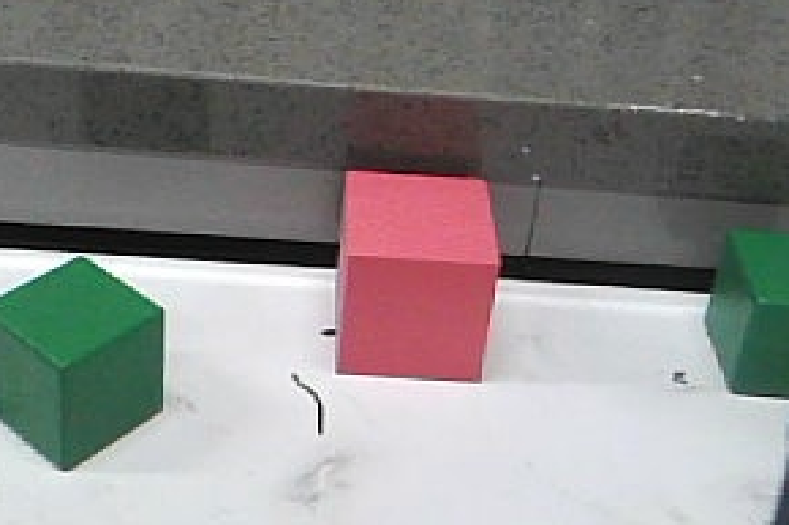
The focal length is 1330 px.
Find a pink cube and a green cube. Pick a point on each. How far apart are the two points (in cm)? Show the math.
Pink cube: pixel (417, 289), depth ≈ 51.1 cm
Green cube: pixel (72, 341), depth ≈ 46.6 cm
Difference across the image ≈ 12.4 cm
Depth difference = 51.1 − 46.6 = 4.5 cm
Straight-line distance = √(difference across the image² + depth difference²) = √(12.4² + 4.5²) = 13.2 cm
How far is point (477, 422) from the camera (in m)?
0.517
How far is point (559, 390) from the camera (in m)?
0.537
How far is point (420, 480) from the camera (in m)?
0.490
